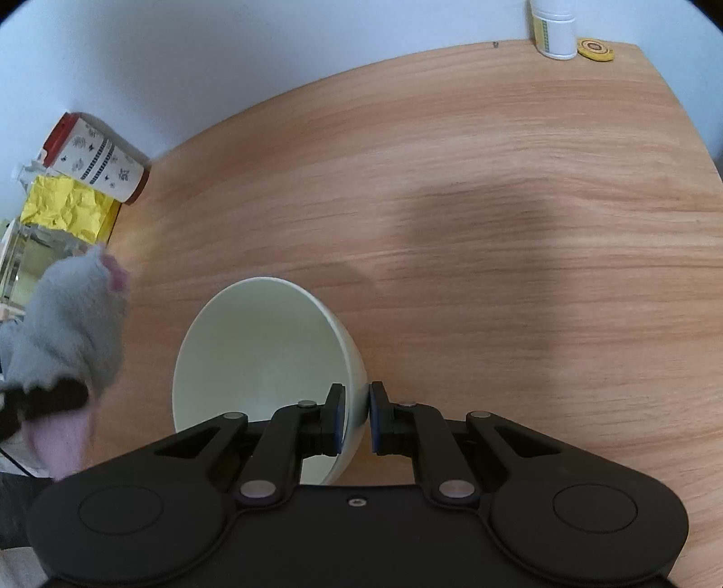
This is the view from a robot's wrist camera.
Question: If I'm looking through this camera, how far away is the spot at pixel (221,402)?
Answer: 6.5 in.

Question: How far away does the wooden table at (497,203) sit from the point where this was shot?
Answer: 7.5 in.

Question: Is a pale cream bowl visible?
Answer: Yes.

